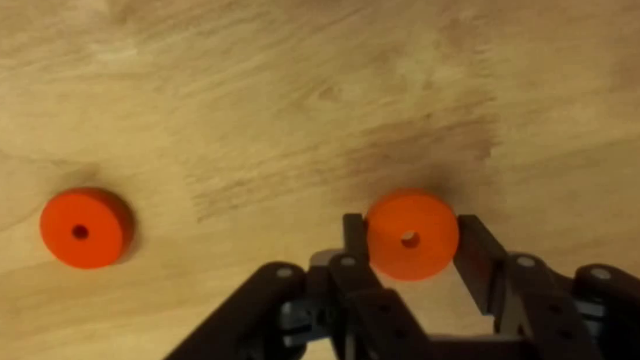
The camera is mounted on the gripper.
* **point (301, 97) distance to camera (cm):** 17.8
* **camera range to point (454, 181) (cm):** 18.3
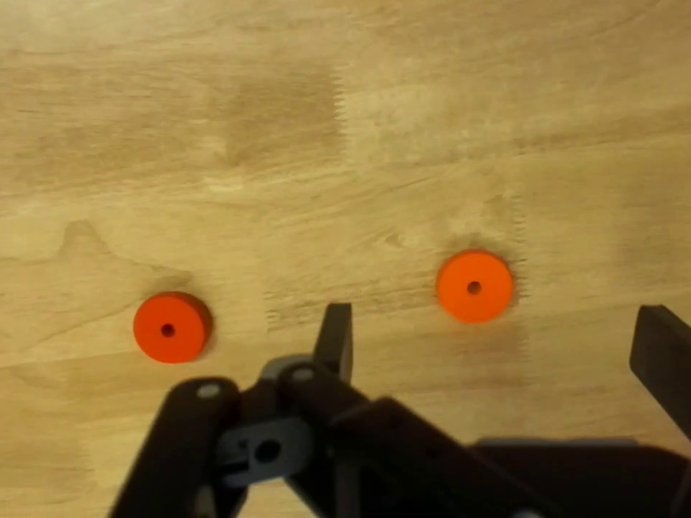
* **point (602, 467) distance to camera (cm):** 8.6
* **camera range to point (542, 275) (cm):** 26.2
